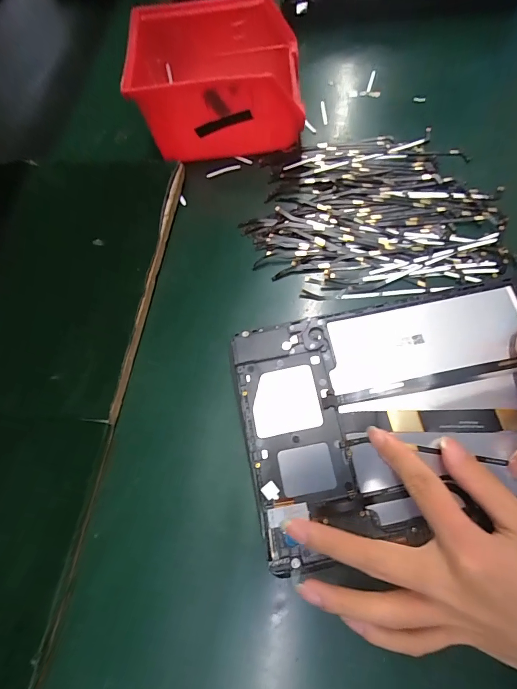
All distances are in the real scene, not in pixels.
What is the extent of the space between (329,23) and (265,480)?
0.471m

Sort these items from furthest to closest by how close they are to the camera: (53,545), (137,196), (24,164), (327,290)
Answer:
(24,164), (137,196), (327,290), (53,545)

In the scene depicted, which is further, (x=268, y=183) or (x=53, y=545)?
(x=268, y=183)

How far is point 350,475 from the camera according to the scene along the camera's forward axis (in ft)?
0.687

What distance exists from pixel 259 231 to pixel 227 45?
18.1cm

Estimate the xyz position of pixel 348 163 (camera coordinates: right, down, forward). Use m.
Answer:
(0.082, -0.161, 0.333)

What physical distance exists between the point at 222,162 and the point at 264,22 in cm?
12.1

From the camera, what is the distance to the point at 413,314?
0.829 feet

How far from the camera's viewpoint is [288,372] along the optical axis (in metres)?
0.242

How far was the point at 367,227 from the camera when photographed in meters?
0.304

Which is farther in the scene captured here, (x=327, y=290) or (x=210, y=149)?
(x=210, y=149)

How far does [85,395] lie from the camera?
0.267 m

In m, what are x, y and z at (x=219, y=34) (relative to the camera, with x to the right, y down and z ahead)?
(-0.033, -0.273, 0.344)

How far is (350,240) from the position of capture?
299 millimetres

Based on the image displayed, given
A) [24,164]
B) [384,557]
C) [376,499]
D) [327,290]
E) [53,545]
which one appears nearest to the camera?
[384,557]

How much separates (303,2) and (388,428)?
460 millimetres

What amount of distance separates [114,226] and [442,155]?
0.295 metres

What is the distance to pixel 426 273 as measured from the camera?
0.922 feet

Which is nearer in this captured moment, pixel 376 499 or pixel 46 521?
pixel 376 499

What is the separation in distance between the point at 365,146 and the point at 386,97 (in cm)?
7.2

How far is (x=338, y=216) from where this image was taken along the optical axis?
312 millimetres

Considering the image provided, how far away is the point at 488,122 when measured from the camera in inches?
13.49

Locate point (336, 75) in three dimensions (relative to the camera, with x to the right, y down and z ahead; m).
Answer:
(0.082, -0.275, 0.388)
